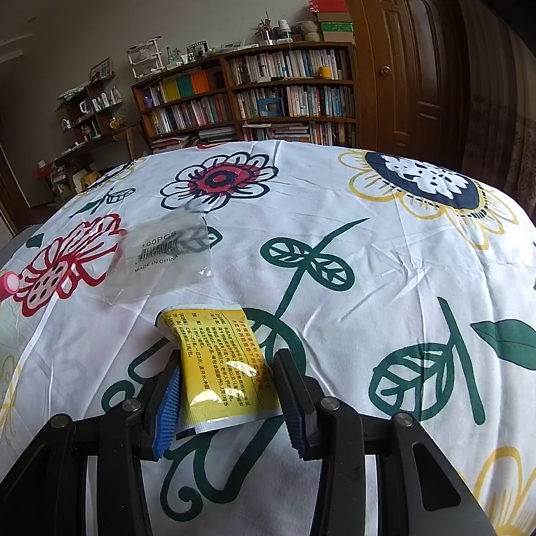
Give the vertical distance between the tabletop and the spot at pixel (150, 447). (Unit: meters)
0.05
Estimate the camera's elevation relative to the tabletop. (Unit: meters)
0.12
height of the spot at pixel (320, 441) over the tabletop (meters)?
0.04
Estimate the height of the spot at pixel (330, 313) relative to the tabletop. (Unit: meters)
0.00
